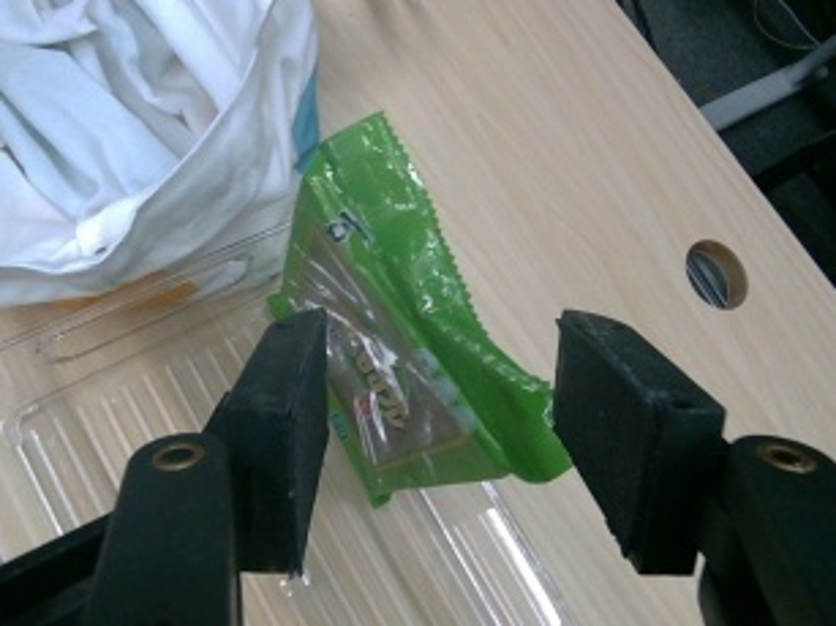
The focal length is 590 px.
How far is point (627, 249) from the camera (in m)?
0.375
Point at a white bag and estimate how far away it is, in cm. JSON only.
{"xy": [66, 134], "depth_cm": 27.9}
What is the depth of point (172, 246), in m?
0.220
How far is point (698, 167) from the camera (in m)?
0.415
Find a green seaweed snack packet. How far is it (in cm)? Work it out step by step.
Position in the image: (442, 412)
Opposite edges: (313, 162), (478, 478)
Size in the image = √((478 - 313)² + (478 - 162)²) = 356 px
Real size ≈ 10.7 cm
Depth = focal length × real size / size in the image = 590 × 10.7 / 356 = 17.7 cm
